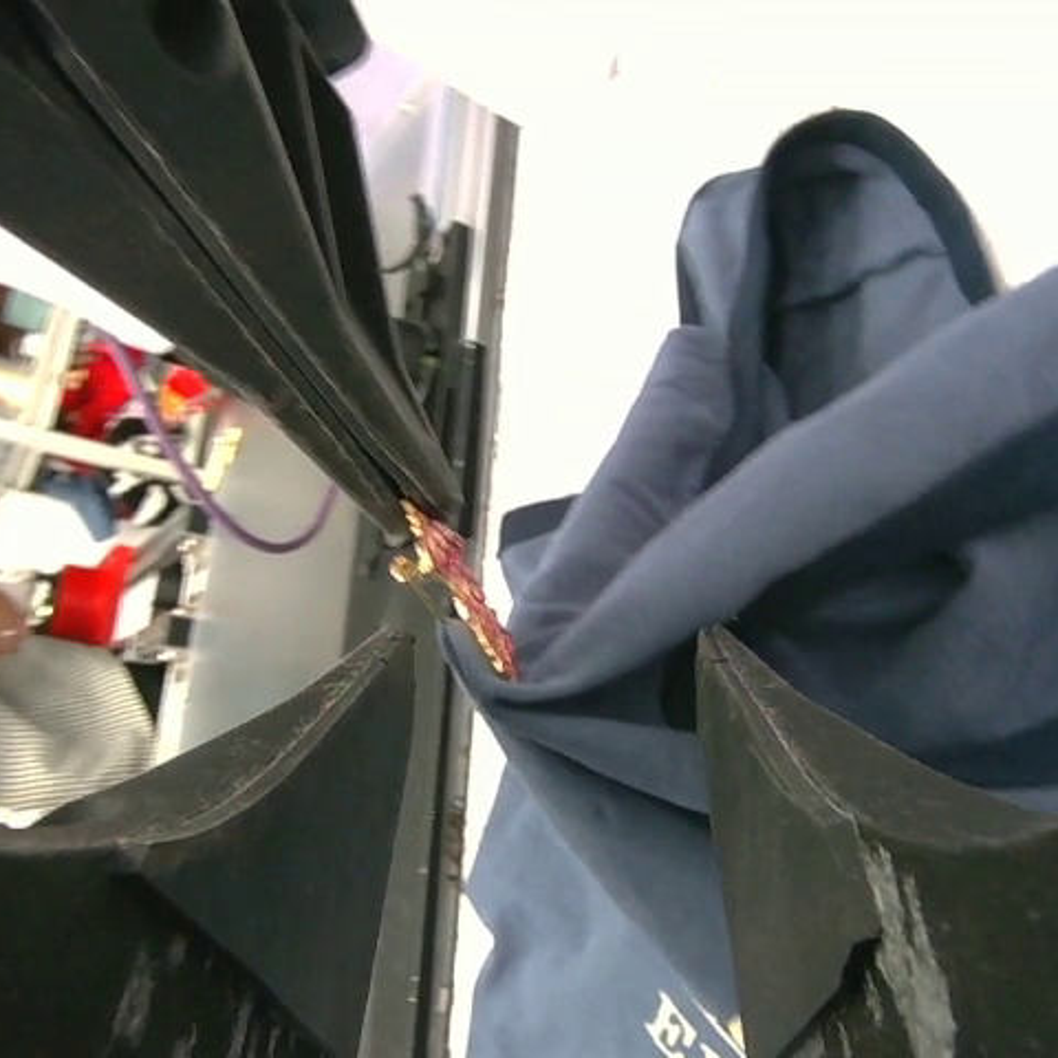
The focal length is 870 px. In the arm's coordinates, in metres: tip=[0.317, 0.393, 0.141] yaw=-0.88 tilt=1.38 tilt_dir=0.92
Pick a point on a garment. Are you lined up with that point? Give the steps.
Garment: pixel (986, 512)
Where the gripper would land if lowered straight down: (552, 648)
Offset right in the picture ≈ 0.055 m
Offset up in the picture ≈ 0.021 m
Picture right, in the arm's axes = (cos(yaw), sin(yaw)) = (cos(-0.88), sin(-0.88)) = (0.637, -0.771)
Picture up, in the arm's axes = (-sin(yaw), cos(yaw)) = (0.771, 0.637)
Move = offset right × picture right + offset up × picture up = 0.055 × (0.637, -0.771) + 0.021 × (0.771, 0.637) = (0.051, -0.029) m
Goal = tip + move = (0.317, 0.393) + (0.051, -0.029) = (0.368, 0.364) m
Length of the move = √(0.051² + (-0.029)²) = 0.059 m
Lined up (within 0.02 m)? 0.059 ≥ 0.02, so no
